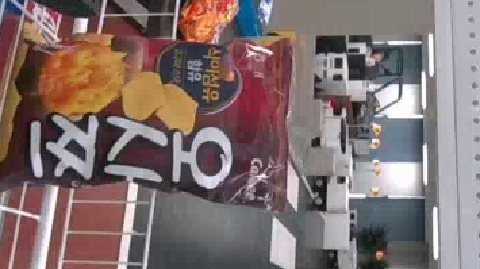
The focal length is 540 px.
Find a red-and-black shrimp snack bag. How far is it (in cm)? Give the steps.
Pixel: (165, 114)
Endpoints: (2, 110), (285, 125)
Apparent size = √((285 − 2)² + (125 − 110)²) = 283 px
Actual size ≈ 22.0 cm
Distance from the camera = focal length × actual size ÷ apparent size = 540 × 22.0 ÷ 283 = 42.0 cm
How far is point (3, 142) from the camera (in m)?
0.396
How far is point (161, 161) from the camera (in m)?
0.412
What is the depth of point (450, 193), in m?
0.435
